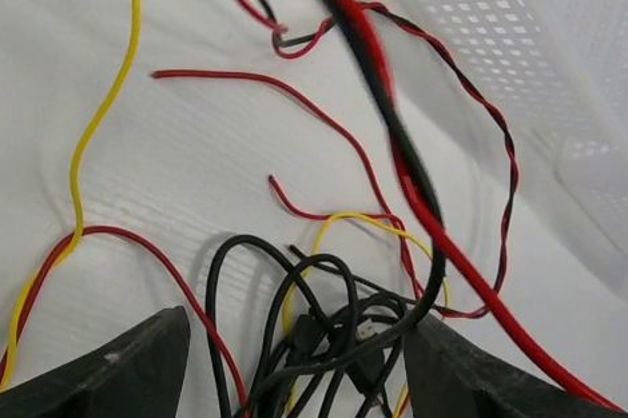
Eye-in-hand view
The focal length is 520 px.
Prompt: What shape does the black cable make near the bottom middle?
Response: Tangled, rounded loops

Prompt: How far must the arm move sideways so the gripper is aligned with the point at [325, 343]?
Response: right 1.2 cm

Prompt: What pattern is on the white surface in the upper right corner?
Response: It has a grid-like pattern of small openings.

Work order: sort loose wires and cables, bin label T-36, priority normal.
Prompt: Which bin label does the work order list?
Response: T-36

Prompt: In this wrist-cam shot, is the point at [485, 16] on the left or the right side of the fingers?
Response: right

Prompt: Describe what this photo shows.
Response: Red, black and yellow wires and cables lie loosely on a white surface, with a tangle of black cable near the bottom. Two dark gripper fingers reach in from the bottom edge. A white surface with rows of small openings is at the upper right.

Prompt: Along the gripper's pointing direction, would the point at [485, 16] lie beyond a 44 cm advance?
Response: nope

